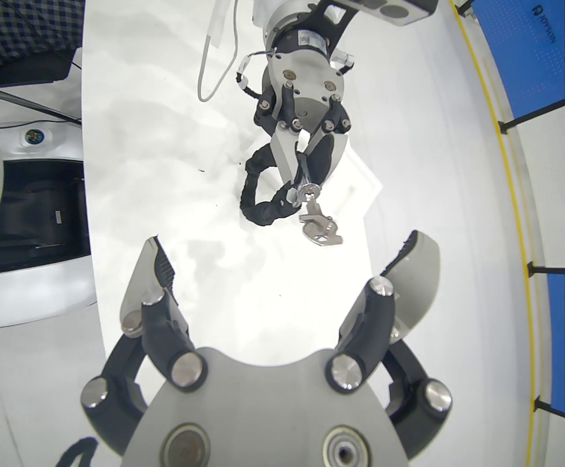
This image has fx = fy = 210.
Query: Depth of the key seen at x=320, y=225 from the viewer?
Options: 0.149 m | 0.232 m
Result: 0.149 m
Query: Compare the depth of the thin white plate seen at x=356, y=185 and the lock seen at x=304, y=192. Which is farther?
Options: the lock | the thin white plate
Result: the thin white plate
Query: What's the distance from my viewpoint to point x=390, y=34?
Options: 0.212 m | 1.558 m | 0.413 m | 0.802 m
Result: 1.558 m
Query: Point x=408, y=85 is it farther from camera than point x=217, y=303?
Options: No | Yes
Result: Yes
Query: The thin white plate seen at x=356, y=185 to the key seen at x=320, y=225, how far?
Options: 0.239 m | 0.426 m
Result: 0.426 m
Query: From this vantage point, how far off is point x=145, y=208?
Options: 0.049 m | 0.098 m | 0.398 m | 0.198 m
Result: 0.398 m
